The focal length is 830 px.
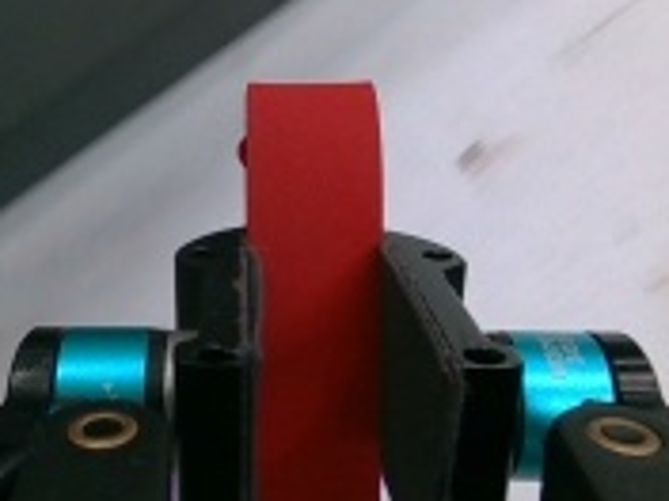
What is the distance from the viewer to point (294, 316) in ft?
0.322

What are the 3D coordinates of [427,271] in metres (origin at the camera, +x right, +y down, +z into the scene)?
(0.010, 0.002, 0.096)

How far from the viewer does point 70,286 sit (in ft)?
0.545

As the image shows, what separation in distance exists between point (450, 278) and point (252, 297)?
1.01 inches

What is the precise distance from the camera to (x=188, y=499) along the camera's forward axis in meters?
0.076

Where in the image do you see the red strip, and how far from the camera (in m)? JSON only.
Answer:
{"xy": [309, 377], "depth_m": 0.098}

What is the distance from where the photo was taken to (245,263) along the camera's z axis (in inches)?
3.77

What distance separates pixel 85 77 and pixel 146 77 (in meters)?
0.021

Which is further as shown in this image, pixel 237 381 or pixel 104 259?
pixel 104 259

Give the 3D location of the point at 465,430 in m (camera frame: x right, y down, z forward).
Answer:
(0.012, 0.017, 0.078)

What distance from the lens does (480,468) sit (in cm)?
7.9

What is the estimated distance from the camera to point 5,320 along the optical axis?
16.1 centimetres

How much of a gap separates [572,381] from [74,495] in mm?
48

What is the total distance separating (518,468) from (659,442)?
0.014m

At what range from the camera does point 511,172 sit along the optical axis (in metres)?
0.197

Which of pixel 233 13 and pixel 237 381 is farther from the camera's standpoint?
pixel 233 13

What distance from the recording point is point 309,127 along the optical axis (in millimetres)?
102
